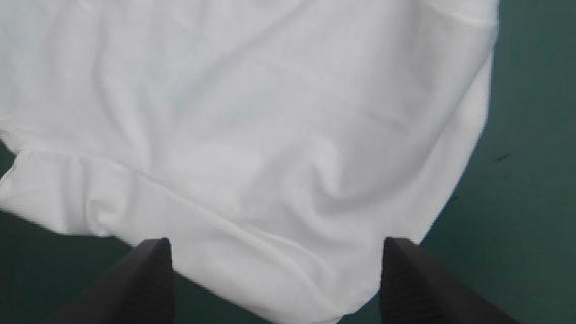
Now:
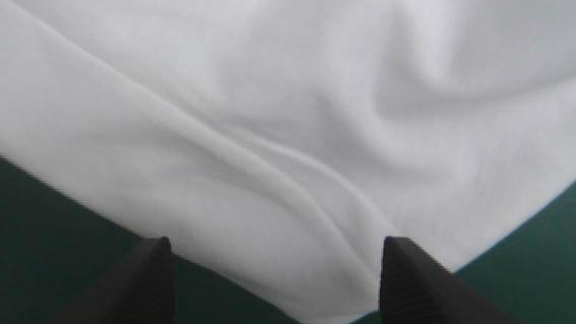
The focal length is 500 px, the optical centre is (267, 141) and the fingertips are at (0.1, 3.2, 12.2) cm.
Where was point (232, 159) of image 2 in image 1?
[250, 243]
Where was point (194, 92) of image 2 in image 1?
[230, 210]
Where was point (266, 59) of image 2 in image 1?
[259, 191]
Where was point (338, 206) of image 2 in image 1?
[307, 266]
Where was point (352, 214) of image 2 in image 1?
[315, 270]
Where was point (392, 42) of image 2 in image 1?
[315, 179]
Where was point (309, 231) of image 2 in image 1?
[294, 279]
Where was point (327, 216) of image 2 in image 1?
[302, 271]
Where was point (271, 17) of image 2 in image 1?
[260, 172]
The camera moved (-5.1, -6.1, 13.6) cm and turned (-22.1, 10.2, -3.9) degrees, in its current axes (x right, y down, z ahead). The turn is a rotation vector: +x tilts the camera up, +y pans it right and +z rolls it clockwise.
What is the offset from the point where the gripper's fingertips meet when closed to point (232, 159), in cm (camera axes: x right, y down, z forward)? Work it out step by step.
Same point in image 1: (250, 243)
Lens distortion: small
Without the rotation = (250, 243) rotated by (22.1, -10.2, 3.9) degrees = (158, 43)
Disparity in y = 43 - 159 = -116 px
Pixels from centre = 43 - 141 = -98 px
Depth = (focal length * move down - pixels from centre * move ahead) / disparity = (500 * (-6.1) - (-98) * 13.6) / (-116) = (-3050 - (-1332.8)) / (-116) = -1717.2 / (-116) = 14.8 cm
Right of the camera = (x - centre x) * depth / focal length = (232 - 267) * 14.8 / 500 = -1.0 cm
Down from the camera = (y - centre y) * depth / focal length = (159 - 141) * 14.8 / 500 = 0.5 cm
From the fingertips = (right, down, depth) - fingertips = (-1.0, 0.5, 14.8) - (0.1, 3.2, 12.2) = (-1.1, -2.7, 2.6) cm
Between the fingers? no
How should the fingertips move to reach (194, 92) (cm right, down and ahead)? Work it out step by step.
Same point in image 1: (230, 210)
Lens distortion: small
Without the rotation = (230, 210) rotated by (22.1, -10.2, 3.9) degrees = (137, 7)
Disparity in y = 7 - 92 = -85 px
Pixels from centre = 7 - 141 = -134 px
Depth = (focal length * move down - pixels from centre * move ahead) / disparity = (500 * (-6.1) - (-134) * 13.6) / (-85) = (-3050 - (-1822.4)) / (-85) = -1227.6 / (-85) = 14.4 cm
Right of the camera = (x - centre x) * depth / focal length = (194 - 267) * 14.4 / 500 = -2.1 cm
Down from the camera = (y - centre y) * depth / focal length = (92 - 141) * 14.4 / 500 = -1.4 cm
From the fingertips = (right, down, depth) - fingertips = (-2.1, -1.4, 14.4) - (0.1, 3.2, 12.2) = (-2.2, -4.6, 2.2) cm
Between the fingers? no
